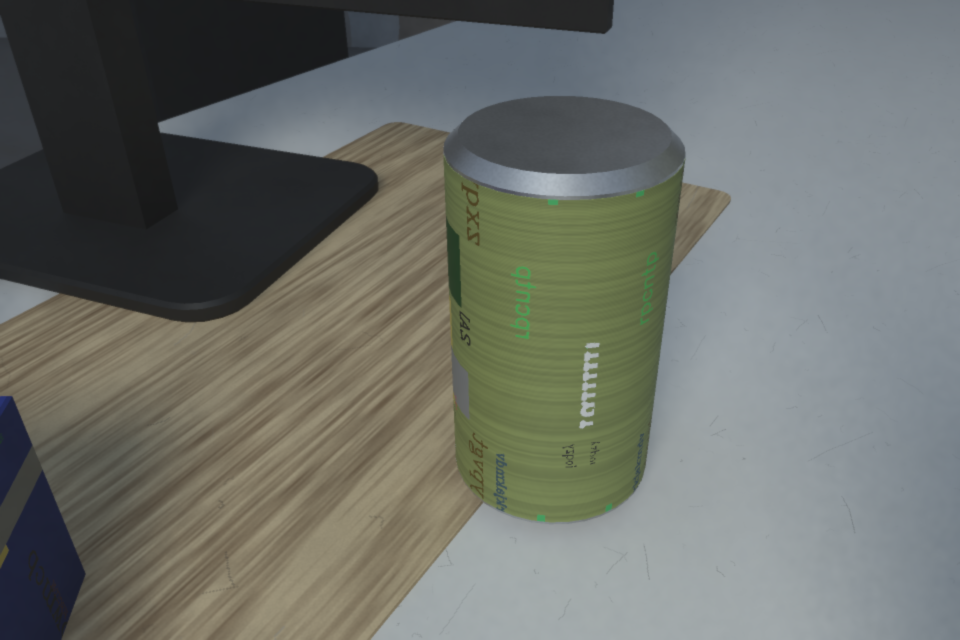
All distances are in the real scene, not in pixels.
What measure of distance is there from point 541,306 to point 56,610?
0.526ft

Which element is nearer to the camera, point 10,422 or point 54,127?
point 10,422

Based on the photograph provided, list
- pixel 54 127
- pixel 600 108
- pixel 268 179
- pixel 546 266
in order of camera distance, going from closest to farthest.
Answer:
pixel 546 266
pixel 600 108
pixel 54 127
pixel 268 179

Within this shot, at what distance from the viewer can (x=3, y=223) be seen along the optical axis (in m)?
0.436

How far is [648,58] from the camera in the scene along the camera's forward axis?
701mm

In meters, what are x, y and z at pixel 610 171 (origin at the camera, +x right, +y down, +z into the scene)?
(0.032, -0.036, 0.205)

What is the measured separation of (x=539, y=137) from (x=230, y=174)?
30.7 centimetres

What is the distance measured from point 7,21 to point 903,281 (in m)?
0.438

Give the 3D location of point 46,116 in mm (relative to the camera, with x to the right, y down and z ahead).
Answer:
(-214, -100, 412)

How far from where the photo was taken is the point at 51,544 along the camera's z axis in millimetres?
235

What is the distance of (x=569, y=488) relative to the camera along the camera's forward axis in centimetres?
25.7

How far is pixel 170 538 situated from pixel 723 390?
0.687ft

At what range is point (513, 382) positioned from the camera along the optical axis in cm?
23.8

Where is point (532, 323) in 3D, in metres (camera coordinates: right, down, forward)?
(0.014, 0.001, 0.225)

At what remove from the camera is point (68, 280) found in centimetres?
38.7

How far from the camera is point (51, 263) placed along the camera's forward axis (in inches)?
15.73

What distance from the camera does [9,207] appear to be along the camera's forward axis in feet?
1.482

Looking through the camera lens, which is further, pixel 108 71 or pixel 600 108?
pixel 108 71

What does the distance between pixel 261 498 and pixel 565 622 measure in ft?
0.361

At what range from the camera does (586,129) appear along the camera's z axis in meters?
0.229

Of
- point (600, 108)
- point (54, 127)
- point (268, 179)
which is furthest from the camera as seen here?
point (268, 179)

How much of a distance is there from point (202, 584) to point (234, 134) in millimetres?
386
